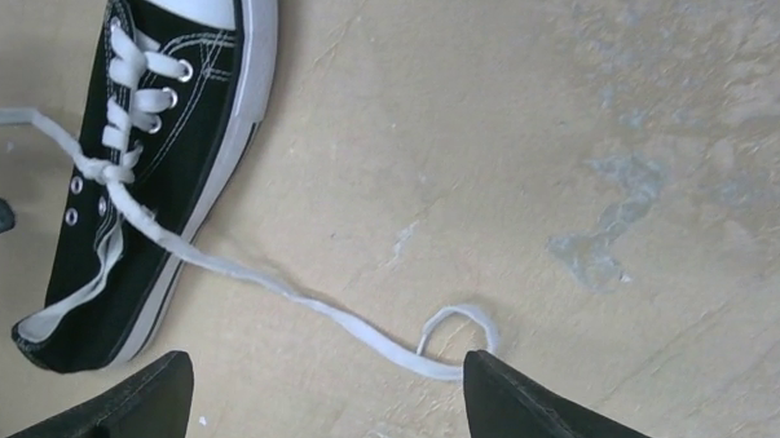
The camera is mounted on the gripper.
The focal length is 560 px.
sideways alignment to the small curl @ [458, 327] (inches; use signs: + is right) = +2.5
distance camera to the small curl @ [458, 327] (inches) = 10.7
